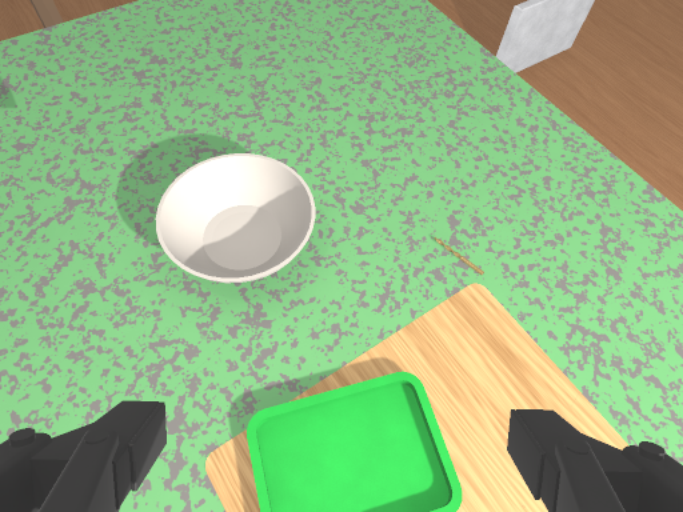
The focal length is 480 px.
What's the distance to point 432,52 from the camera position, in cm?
Roughly 55.8 centimetres from the viewpoint.
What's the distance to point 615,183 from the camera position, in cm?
Roughly 46.9 centimetres from the viewpoint.
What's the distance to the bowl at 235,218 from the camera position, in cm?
Roughly 42.3 centimetres from the viewpoint.
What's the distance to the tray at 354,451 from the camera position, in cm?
Roughly 32.9 centimetres from the viewpoint.
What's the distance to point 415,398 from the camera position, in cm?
Roughly 35.0 centimetres from the viewpoint.
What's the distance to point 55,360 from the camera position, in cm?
Roughly 35.5 centimetres from the viewpoint.
